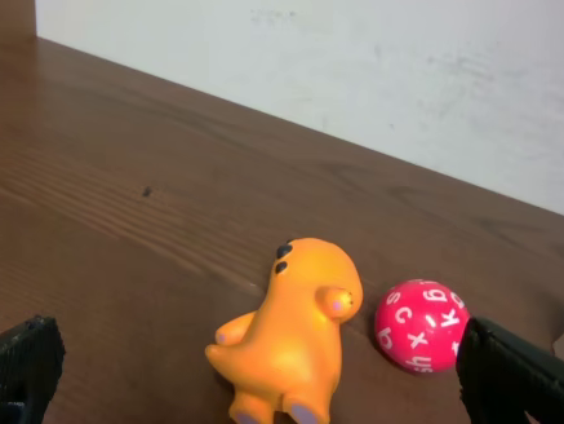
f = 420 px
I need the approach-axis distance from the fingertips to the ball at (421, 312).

about 5.8 in

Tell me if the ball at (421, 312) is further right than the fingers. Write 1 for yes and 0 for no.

1

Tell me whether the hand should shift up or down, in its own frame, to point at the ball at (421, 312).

down

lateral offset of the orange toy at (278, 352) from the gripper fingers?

0.5 in to the right

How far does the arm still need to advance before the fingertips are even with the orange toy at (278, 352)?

about 3.6 in

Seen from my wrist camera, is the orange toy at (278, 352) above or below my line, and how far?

4.0 in down

